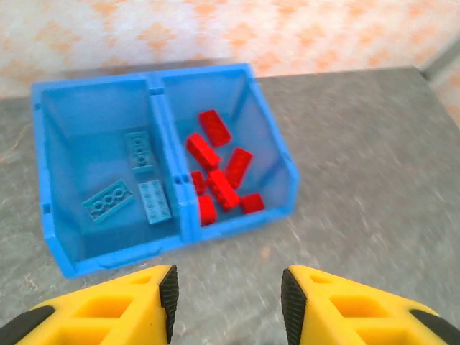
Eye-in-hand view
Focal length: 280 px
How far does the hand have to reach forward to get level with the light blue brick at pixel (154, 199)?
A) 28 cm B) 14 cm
A
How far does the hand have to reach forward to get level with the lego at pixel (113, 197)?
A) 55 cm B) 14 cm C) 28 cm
C
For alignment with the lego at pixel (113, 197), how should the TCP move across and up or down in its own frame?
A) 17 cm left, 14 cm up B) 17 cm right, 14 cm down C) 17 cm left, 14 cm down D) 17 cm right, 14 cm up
C
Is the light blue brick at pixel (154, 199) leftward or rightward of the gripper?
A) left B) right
A
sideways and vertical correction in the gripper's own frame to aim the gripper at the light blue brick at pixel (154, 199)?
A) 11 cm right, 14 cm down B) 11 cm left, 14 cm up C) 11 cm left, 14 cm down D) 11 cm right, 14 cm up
C
